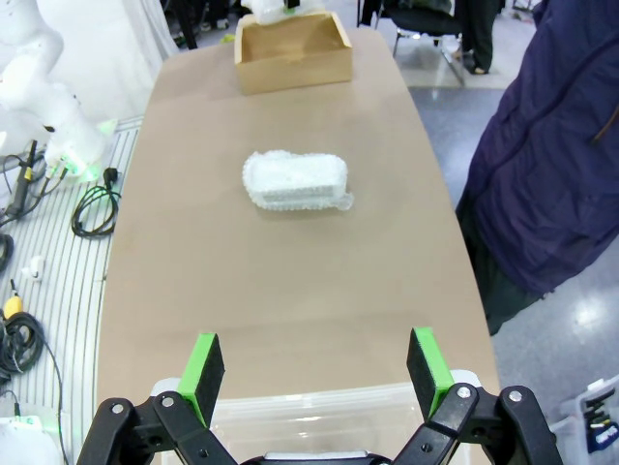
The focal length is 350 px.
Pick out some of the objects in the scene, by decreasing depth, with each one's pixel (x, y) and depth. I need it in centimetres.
black chair: [416, 21]; 181.3 cm
clear plastic bin: [570, 432]; 98.2 cm
brown cardboard box: [312, 48]; 79.3 cm
white bubble wrap package: [274, 179]; 50.4 cm
clear plastic bin: [380, 420]; 41.5 cm

